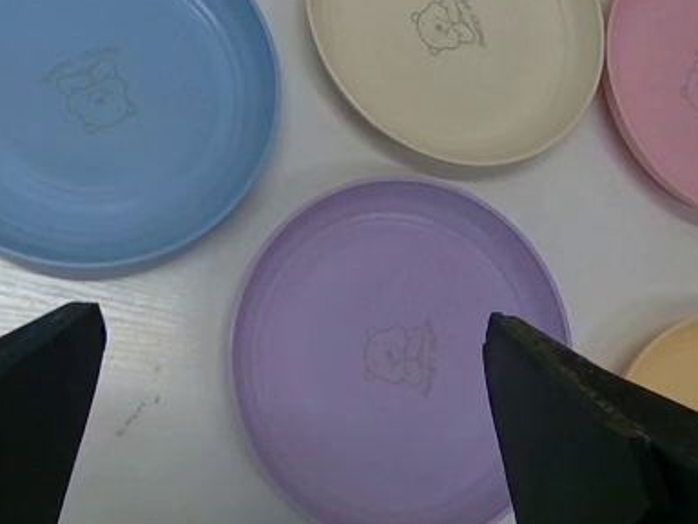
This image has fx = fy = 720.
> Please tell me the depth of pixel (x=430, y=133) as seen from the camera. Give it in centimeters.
About 43.4 cm.
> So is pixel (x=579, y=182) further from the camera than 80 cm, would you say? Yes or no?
No.
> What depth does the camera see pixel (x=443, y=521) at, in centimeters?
About 39.9 cm.
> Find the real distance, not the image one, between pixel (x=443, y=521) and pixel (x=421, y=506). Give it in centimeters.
About 1.5 cm.
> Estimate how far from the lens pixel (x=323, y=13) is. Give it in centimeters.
About 42.3 cm.
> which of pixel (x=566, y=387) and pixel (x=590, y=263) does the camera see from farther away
Pixel (x=590, y=263).
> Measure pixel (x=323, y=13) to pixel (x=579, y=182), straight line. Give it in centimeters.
About 19.4 cm.
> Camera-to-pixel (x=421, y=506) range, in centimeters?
About 39.7 cm.
